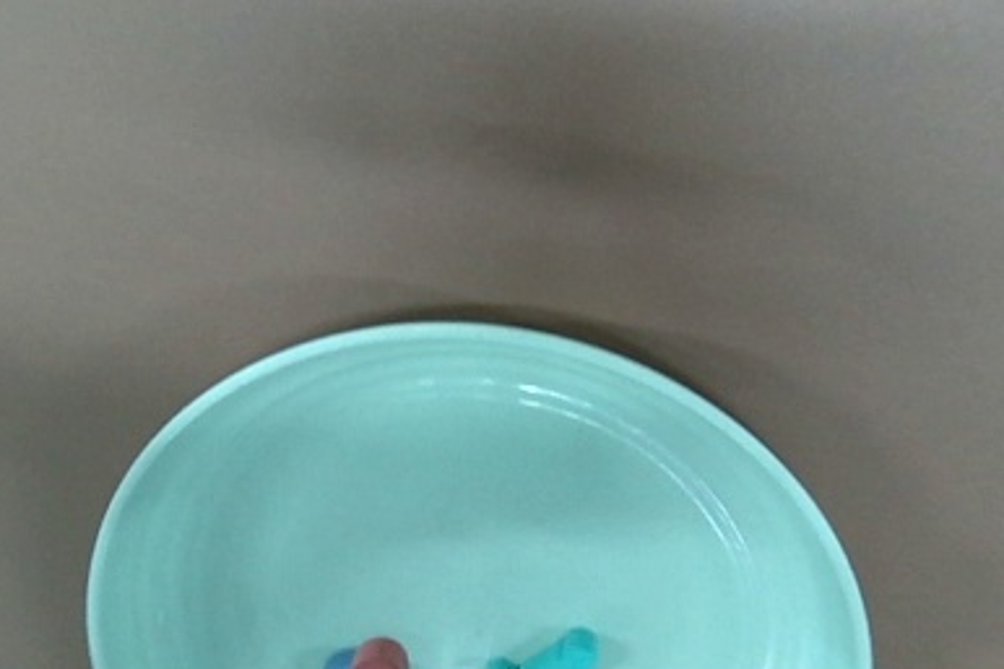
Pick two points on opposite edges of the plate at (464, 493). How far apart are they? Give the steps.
Real size ~ 18.3 cm
Edges: (96, 542), (867, 625)
Size in pixels = sqrt((867 - 96)**2 + (625 - 542)**2) = 775 px
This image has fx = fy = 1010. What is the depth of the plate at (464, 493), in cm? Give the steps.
Distance from the camera = focal length * real size / size in pixels = 1010 * 18.3 / 775 = 23.8 cm
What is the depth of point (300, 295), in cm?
24.2
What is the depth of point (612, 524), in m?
0.25
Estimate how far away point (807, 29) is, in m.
0.21
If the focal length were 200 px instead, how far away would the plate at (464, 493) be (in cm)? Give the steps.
Distance from the camera = focal length * real size / size in pixels = 200 * 18.3 / 775 = 4.7 cm
